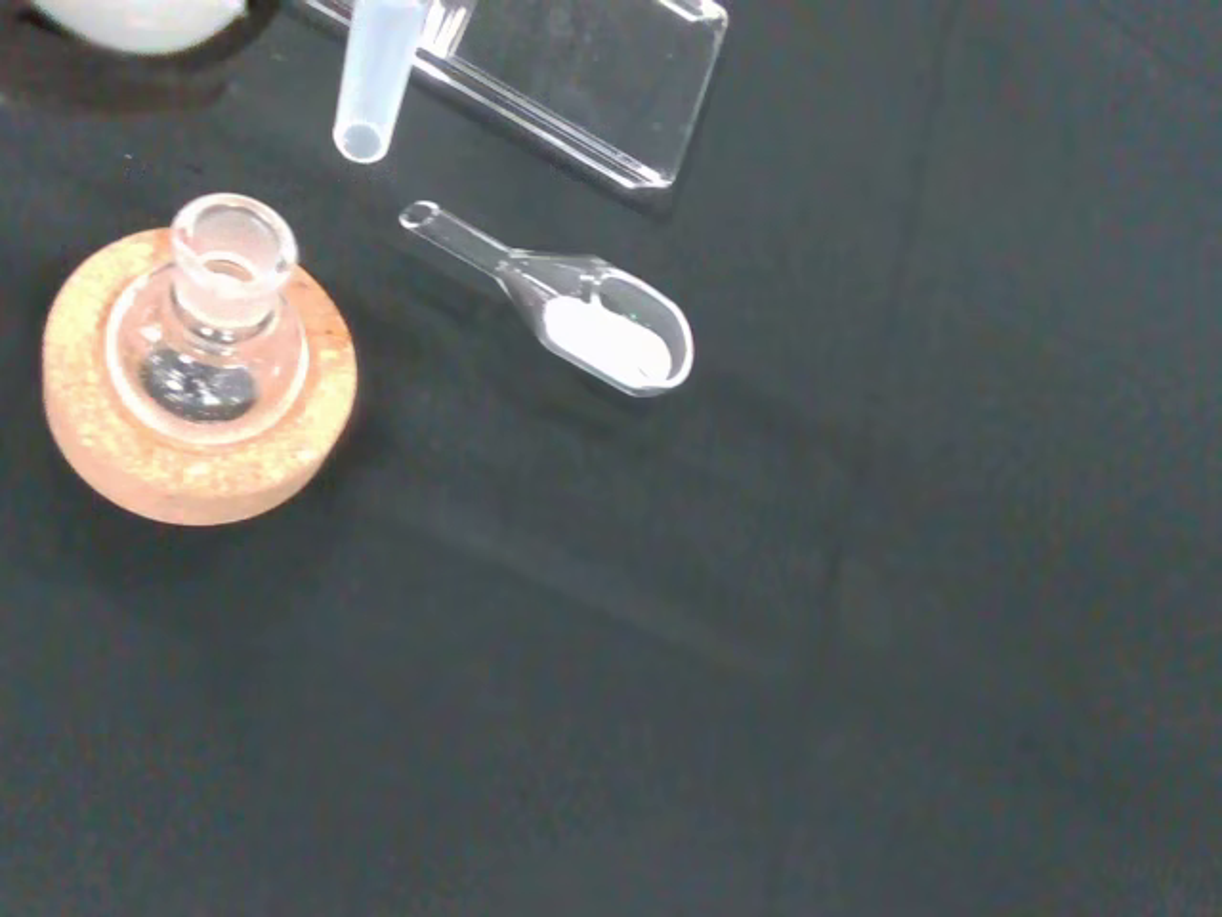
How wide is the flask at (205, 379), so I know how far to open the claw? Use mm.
roughly 48 millimetres
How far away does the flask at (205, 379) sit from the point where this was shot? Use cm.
30.7 centimetres, roughly.
